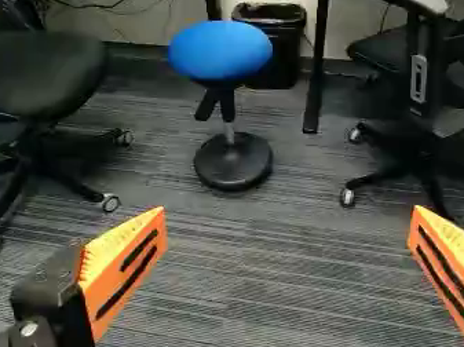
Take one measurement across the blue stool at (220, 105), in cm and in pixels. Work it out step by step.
Real size ≈ 59.9 cm
Opposite edges: (220, 21), (220, 189)
Apparent size = 189 - 21 = 168 px
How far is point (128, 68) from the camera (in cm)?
207.3
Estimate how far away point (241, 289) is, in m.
1.01
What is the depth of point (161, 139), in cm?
153.9
